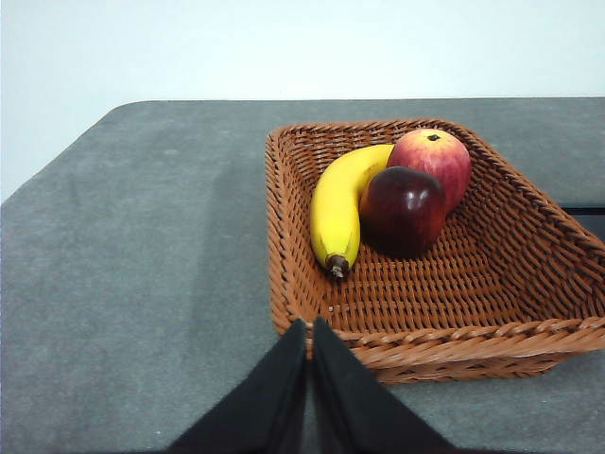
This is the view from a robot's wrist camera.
Someone faces the lens and wants the red-orange fruit near column 434, row 159. Starting from the yellow banana near column 339, row 202, which way should they reach, their left or right?
left

If the gripper were directly over the yellow banana near column 339, row 202 but should be over the red-orange fruit near column 434, row 159, which way should it shift to correct the error, left or right?
right

If one sentence says the dark maroon fruit near column 404, row 209 is not left of centre and another says the dark maroon fruit near column 404, row 209 is not right of centre, which sentence is wrong, the first or the second?
the second

